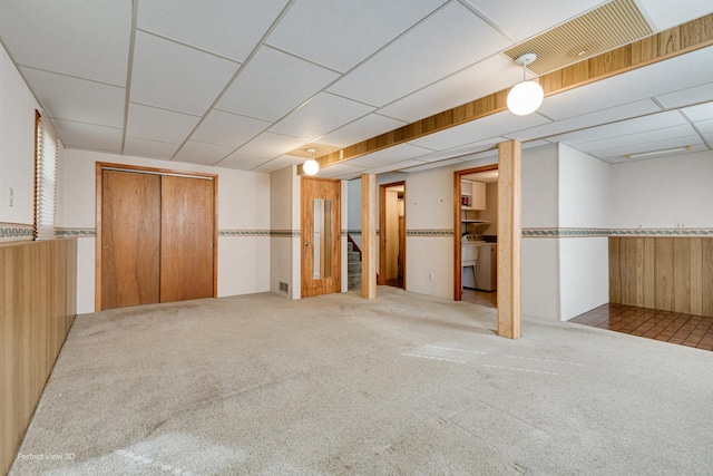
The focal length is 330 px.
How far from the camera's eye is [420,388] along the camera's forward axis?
245 cm

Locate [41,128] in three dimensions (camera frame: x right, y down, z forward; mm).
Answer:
(-3092, -1072, 3205)

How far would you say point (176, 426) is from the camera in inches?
78.1

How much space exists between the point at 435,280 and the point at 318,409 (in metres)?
4.18

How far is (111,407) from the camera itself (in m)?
2.19

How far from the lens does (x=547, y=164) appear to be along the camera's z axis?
4422mm

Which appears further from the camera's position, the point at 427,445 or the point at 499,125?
the point at 499,125

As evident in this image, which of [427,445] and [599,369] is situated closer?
[427,445]

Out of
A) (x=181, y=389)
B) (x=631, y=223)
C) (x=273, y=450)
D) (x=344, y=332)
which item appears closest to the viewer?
(x=273, y=450)

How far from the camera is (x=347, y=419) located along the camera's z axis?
205 centimetres

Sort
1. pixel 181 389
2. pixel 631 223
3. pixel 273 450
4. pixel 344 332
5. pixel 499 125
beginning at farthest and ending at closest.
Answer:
pixel 631 223 > pixel 344 332 > pixel 499 125 > pixel 181 389 > pixel 273 450

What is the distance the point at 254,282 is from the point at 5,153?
4.44 meters

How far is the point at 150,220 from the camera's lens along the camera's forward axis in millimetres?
5340

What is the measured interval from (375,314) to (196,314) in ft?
8.41

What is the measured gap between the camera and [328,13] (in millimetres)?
1796

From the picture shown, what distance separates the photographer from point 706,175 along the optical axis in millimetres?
4629

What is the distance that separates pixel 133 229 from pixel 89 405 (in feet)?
12.1

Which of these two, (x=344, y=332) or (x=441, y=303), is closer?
(x=344, y=332)

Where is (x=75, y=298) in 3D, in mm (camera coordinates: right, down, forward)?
(-3876, 829, 4496)

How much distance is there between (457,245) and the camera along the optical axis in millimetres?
5617

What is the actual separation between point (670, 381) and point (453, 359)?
1635 mm

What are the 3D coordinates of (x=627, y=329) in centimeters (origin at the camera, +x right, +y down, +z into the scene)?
(330, 111, 397)

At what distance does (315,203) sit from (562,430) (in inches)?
199
